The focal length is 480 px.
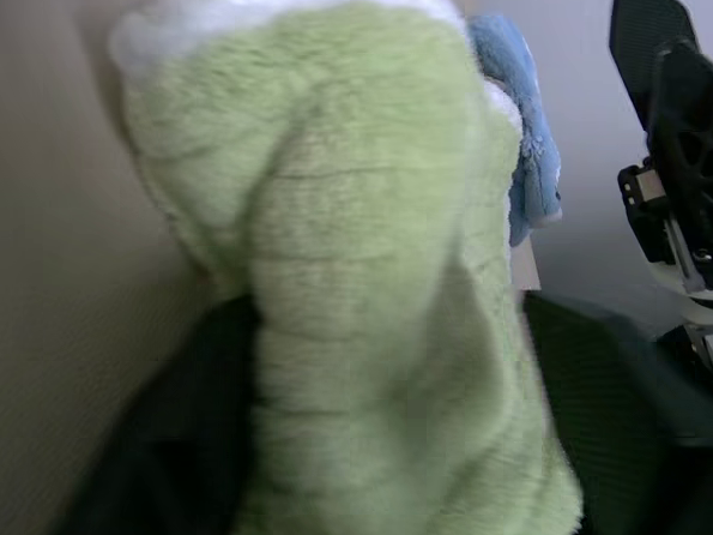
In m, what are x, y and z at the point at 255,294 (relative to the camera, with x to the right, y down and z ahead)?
(-0.017, 0.004, 0.079)

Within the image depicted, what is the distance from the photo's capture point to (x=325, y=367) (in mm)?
74

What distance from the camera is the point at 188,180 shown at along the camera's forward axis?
3.00 inches

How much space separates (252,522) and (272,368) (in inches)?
0.95

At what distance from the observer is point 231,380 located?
71 millimetres

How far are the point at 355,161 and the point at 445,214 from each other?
0.059 ft

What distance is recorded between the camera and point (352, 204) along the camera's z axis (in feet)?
0.239

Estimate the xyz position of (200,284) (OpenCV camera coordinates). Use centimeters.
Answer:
(-2.6, 0.3, 8.0)

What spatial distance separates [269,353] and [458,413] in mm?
36

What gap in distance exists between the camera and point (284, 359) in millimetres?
75

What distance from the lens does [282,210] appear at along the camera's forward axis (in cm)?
7.4

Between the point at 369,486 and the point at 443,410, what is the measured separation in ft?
0.062

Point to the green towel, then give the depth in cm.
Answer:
(375,289), 7.5 cm

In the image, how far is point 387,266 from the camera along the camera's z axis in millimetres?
75

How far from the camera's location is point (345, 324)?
7.4cm
